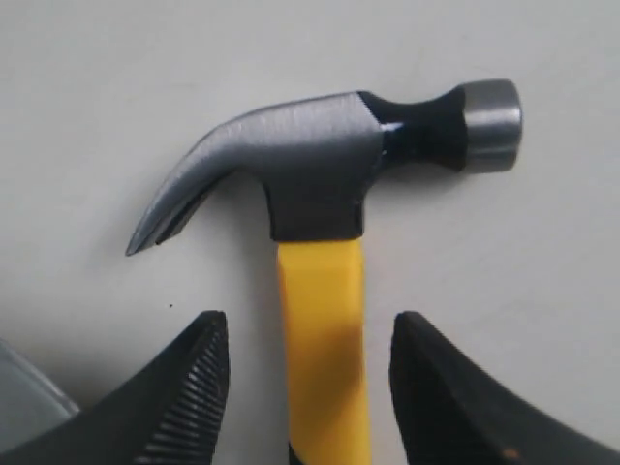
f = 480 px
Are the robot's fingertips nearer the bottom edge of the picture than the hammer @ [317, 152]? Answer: Yes
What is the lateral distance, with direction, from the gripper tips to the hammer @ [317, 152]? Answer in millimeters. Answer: Right: 3mm
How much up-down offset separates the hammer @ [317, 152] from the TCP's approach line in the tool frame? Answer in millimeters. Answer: Up: 44mm
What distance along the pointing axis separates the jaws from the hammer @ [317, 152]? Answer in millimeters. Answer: 18mm
